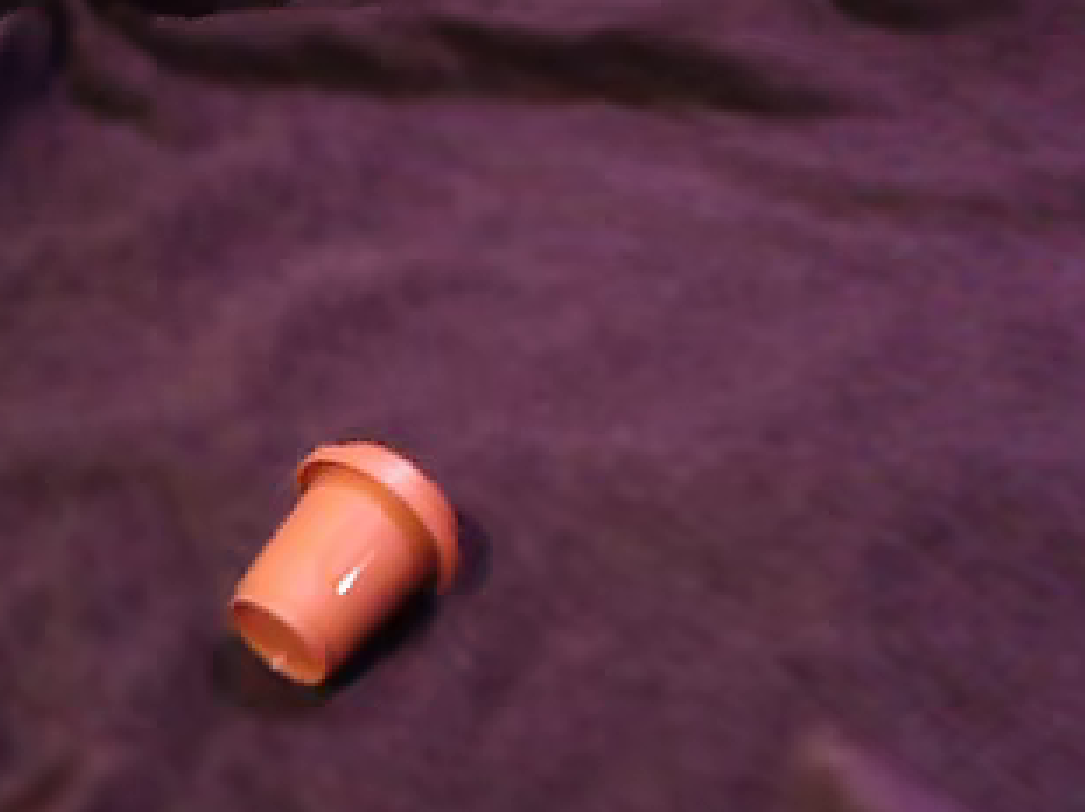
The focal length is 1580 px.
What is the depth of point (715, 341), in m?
0.316
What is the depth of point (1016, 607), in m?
0.260
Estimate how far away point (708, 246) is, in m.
0.344
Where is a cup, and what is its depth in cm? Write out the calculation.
Pixel: (369, 533)
Edges: (252, 647), (422, 476)
Size in the image = √((422 − 252)² + (647 − 476)²) = 241 px
Real size ≈ 3.8 cm
Depth = focal length × real size / size in the image = 1580 × 3.8 / 241 = 24.9 cm
